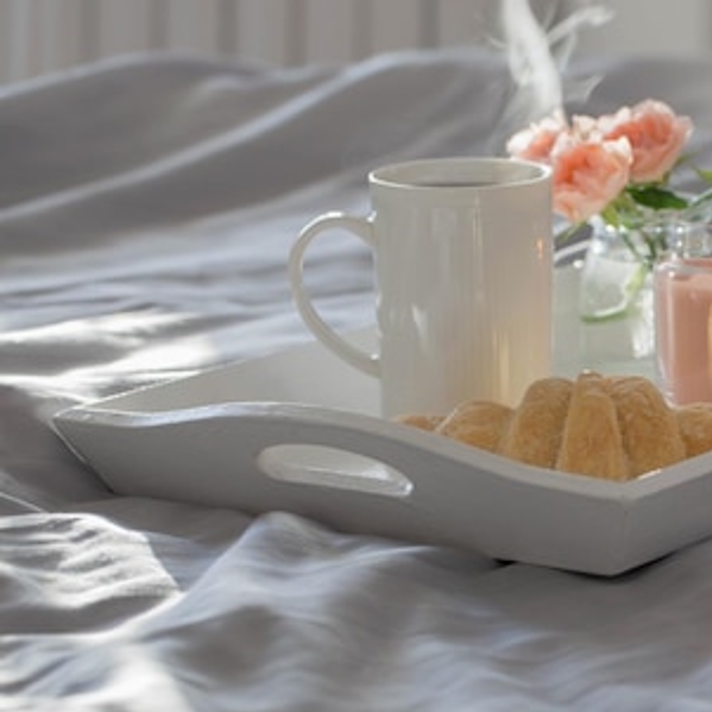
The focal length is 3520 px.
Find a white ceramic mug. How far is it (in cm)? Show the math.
Location: (450, 282)
Edges: (426, 412), (471, 159)
Size in pixels = sqrt((471 - 426)^2 + (412 - 159)^2) = 257 px
Real size: about 11.2 cm
Distance from the camera = focal length * real size / size in pixels = 3520 * 11.2 / 257 = 153.4 cm
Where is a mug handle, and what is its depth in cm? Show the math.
Location: (306, 301)
Edges: (318, 216), (344, 360)
Size in pixels = sqrt((344 - 318)^2 + (360 - 216)^2) = 146 px
Real size: about 6.6 cm
Distance from the camera = focal length * real size / size in pixels = 3520 * 6.6 / 146 = 159.1 cm
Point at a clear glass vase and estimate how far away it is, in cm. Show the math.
Location: (623, 285)
Edges: (602, 358), (651, 214)
Size in pixels = sqrt((651 - 602)^2 + (358 - 214)^2) = 152 px
Real size: about 7.4 cm
Distance from the camera = focal length * real size / size in pixels = 3520 * 7.4 / 152 = 171.4 cm
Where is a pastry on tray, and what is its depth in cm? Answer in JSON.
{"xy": [594, 424], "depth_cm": 141.8}
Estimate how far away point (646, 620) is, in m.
1.346
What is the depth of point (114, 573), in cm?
136.9
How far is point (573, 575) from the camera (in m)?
1.396
